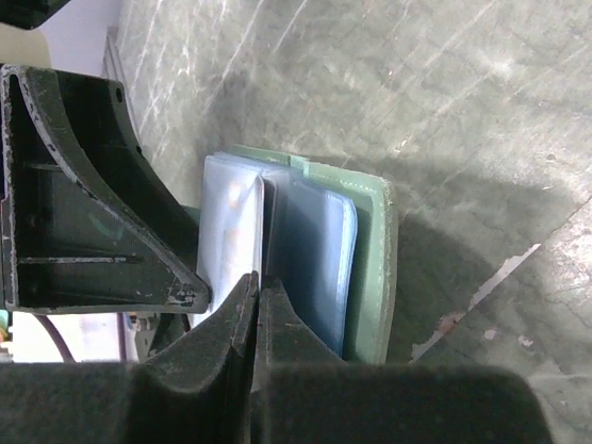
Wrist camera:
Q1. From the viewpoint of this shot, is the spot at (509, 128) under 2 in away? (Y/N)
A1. N

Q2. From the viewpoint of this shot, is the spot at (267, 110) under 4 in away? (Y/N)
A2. N

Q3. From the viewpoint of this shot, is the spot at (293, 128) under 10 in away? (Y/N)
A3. Y

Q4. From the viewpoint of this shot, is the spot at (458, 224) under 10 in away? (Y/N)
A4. Y

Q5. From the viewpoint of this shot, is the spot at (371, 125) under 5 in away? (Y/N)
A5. N

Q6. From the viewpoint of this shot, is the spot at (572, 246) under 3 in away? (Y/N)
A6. N

